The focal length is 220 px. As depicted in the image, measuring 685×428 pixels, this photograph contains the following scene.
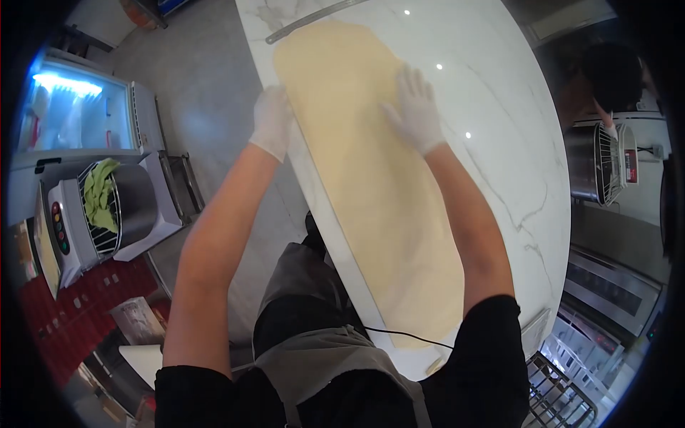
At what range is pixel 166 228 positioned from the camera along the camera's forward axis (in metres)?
0.812

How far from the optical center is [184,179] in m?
1.133

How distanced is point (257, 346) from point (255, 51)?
707 mm

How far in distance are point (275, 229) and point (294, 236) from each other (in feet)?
0.502

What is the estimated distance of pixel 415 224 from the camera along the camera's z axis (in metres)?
0.473

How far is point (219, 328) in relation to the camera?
225 millimetres

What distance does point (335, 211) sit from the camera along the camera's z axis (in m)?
0.467

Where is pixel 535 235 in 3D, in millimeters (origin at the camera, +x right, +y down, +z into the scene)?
(673, 91, 541)

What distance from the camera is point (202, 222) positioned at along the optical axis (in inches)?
9.67

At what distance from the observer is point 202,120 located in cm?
116.6

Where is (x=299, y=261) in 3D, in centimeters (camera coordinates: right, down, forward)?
(-14.3, 17.0, 68.8)

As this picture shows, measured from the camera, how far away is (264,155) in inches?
11.71

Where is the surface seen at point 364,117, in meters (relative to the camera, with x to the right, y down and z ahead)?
(0.045, -0.190, 0.424)

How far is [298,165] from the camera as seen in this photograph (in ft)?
1.429

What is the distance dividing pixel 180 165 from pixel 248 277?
36.81 inches

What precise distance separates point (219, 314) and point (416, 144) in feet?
1.378

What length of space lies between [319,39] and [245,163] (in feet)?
1.105
